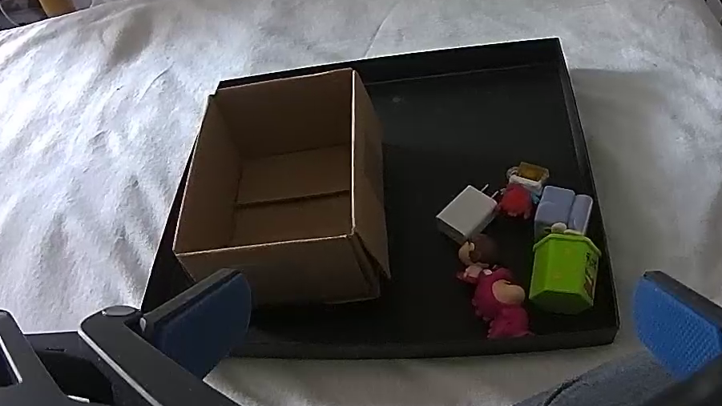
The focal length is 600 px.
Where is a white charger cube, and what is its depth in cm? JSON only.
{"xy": [465, 216], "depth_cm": 49.7}
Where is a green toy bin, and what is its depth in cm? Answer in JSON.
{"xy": [563, 271], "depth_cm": 41.9}
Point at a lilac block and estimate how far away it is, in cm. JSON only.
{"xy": [563, 209], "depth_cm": 46.2}
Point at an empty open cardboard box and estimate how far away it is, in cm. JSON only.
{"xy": [282, 195], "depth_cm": 54.7}
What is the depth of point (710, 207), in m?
0.467
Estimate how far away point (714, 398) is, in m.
0.064
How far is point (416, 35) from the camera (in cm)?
73.3
